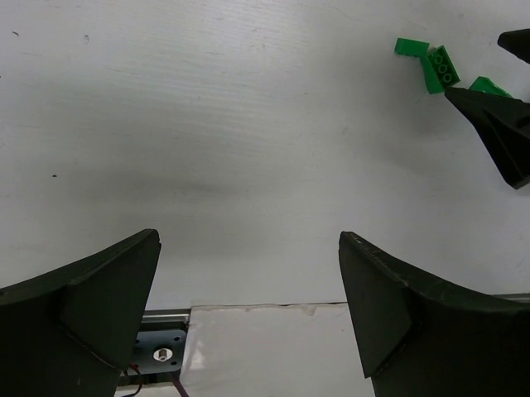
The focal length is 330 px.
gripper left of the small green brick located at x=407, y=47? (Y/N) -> Y.
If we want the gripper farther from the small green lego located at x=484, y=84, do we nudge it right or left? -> Left.
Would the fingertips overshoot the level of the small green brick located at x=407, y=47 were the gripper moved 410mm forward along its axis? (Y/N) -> Y.
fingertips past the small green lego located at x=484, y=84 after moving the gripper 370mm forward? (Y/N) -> Y.
